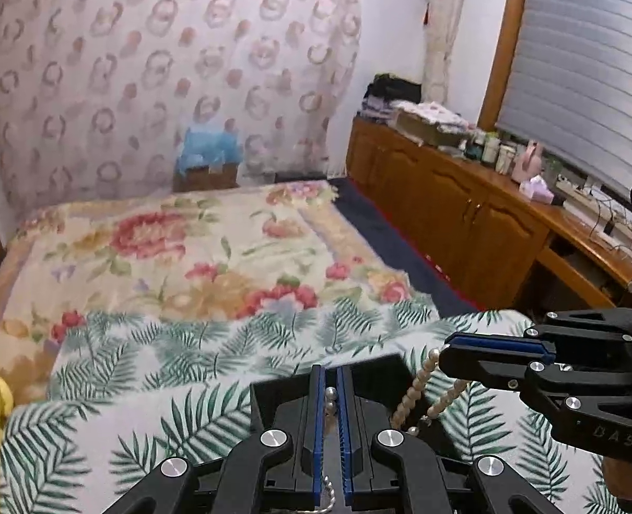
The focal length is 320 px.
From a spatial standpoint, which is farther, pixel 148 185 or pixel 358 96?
pixel 358 96

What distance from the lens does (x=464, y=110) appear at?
174.3 centimetres

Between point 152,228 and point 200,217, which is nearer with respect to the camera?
point 152,228

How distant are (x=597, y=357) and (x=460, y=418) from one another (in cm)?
18.1

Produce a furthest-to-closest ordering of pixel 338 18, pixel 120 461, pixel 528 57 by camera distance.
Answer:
pixel 338 18 > pixel 528 57 > pixel 120 461

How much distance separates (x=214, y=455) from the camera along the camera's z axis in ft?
0.69

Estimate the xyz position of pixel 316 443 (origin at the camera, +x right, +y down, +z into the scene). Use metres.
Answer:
(0.000, 0.050, 0.076)

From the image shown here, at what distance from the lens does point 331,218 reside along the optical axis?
121.2 centimetres

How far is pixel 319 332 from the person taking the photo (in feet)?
2.21

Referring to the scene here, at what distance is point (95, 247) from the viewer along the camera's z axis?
85.9cm

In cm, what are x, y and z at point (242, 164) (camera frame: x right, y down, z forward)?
(-46.6, -59.1, 195.7)

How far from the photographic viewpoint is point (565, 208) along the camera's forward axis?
4.123ft

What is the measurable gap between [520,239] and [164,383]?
1343 mm

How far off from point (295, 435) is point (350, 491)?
25 millimetres

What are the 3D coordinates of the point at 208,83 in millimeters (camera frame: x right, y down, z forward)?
(-629, -1026, 1609)

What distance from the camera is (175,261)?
34.00 inches

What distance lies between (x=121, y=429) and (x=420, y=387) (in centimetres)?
24.1

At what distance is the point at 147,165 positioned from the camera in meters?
1.68

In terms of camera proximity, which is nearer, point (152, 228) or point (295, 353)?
point (295, 353)

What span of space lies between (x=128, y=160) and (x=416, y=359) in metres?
1.89

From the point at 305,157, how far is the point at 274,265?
1.37 metres

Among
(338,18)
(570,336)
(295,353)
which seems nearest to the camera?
(570,336)

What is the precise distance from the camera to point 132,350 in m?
0.50
